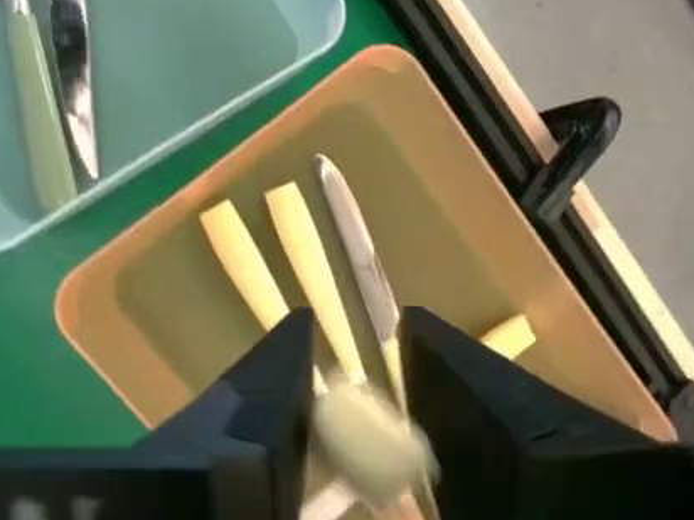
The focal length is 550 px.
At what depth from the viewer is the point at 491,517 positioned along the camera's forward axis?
7.1cm

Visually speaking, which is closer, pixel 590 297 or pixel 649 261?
pixel 590 297

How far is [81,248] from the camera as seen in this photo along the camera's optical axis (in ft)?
0.895

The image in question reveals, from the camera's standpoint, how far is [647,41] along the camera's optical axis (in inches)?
54.09

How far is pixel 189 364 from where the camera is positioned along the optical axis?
28.5 centimetres

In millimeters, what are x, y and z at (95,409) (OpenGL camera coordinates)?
(-131, -78, -278)

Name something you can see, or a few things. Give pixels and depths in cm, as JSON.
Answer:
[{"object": "blade", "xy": [359, 260], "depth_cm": 29.8}]

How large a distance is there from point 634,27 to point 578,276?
1.329 metres

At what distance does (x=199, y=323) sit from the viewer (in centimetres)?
28.7

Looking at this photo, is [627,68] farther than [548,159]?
Yes

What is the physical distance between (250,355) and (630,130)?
150.6cm

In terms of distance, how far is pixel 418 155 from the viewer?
0.287 m

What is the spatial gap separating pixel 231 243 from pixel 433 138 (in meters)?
0.115

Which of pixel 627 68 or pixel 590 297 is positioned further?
pixel 627 68

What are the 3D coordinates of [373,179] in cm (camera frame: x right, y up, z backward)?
(1.4, 4.4, -29.8)

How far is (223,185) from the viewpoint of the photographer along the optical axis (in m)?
0.283

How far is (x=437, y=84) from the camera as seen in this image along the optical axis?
31.3 centimetres

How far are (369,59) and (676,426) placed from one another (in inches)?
10.52
